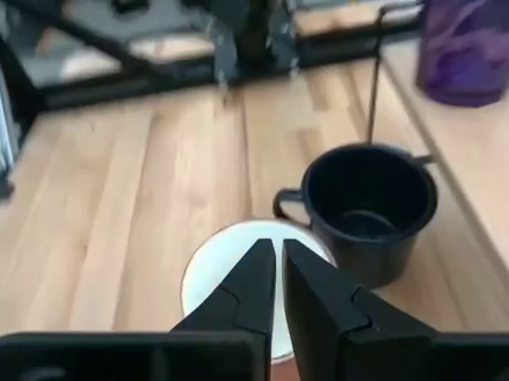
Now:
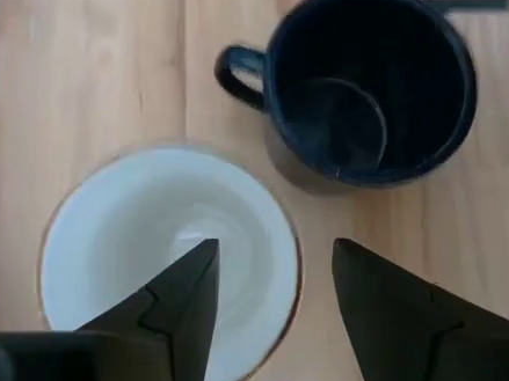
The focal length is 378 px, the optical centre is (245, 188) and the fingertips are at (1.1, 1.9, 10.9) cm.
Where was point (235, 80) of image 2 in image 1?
[286, 213]
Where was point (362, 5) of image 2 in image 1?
[359, 158]
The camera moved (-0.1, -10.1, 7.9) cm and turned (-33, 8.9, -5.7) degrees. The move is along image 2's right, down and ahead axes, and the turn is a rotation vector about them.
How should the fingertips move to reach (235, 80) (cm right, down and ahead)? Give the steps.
Same point in image 1: (286, 213)
Lens distortion: small
With the camera's turn undone = (286, 213) rotated by (33, -8.9, 5.7) degrees = (236, -21)
Parallax in y = -21 - 80 = -101 px
Pixels from centre = -21 - 188 = -209 px
Depth = (focal length * move down - pixels from centre * move ahead) / parallax = (378 * (-10.1) - (-209) * 7.9) / (-101) = (-3817.8 - (-1651.1)) / (-101) = -2166.7 / (-101) = 21.5 cm
Right of the camera = (x - centre x) * depth / focal length = (235 - 245) * 21.5 / 378 = -0.6 cm
Down from the camera = (y - centre y) * depth / focal length = (80 - 188) * 21.5 / 378 = -6.1 cm
Offset = (right, down, depth) - fingertips = (-0.6, -6.1, 21.5) - (1.1, 1.9, 10.9) = (-1.7, -8.0, 10.6) cm
Would closing now pinch that exact spot? no
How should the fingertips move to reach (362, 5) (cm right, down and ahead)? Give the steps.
Same point in image 1: (359, 158)
Lens distortion: small
With the camera's turn undone = (359, 158) rotated by (33, -8.9, 5.7) degrees = (330, -83)
Parallax in y = -83 - 5 = -88 px
Pixels from centre = -83 - 188 = -271 px
Depth = (focal length * move down - pixels from centre * move ahead) / parallax = (378 * (-10.1) - (-271) * 7.9) / (-88) = (-3817.8 - (-2140.9)) / (-88) = -1676.9 / (-88) = 19.1 cm
Right of the camera ~ 5.9 cm
Down from the camera ~ -9.4 cm
Offset = (right, down, depth) - fingertips = (5.9, -9.4, 19.1) - (1.1, 1.9, 10.9) = (4.8, -11.3, 8.2) cm
Would closing now pinch that exact spot? no
